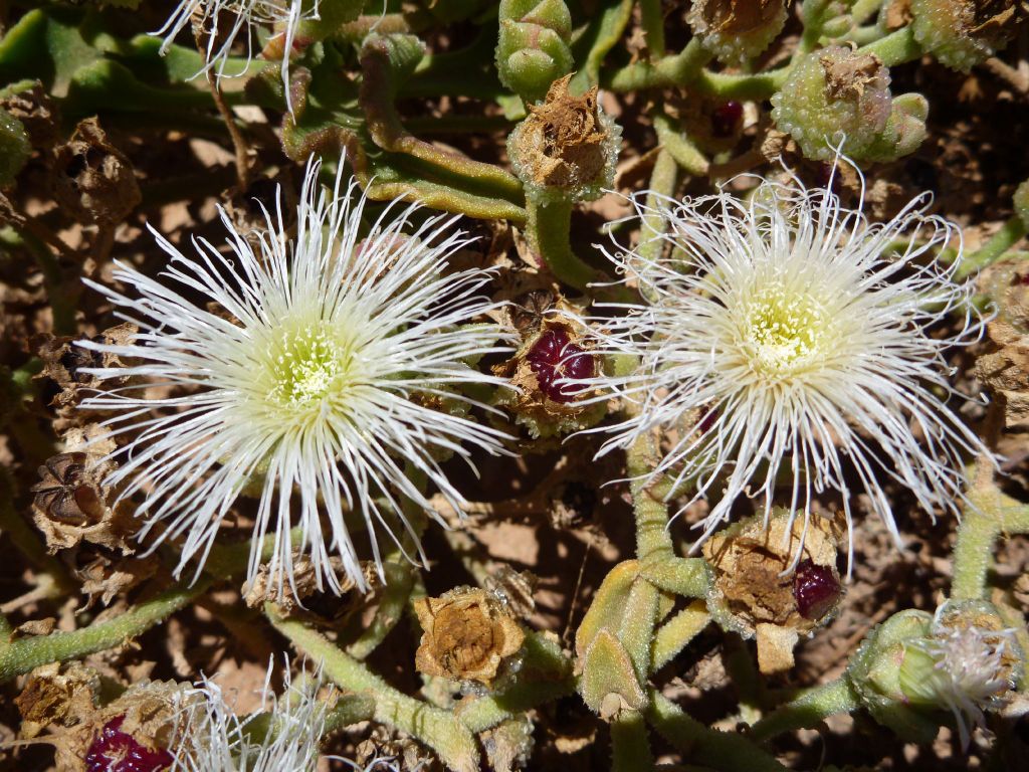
Prompt: Does the white flower seen at (297, 378) measure less than 1.8 cm from side to side?
Response: no

Prompt: Depth of the dark red fruit seen at (559, 365) from the viewer?
Response: 9.9 cm

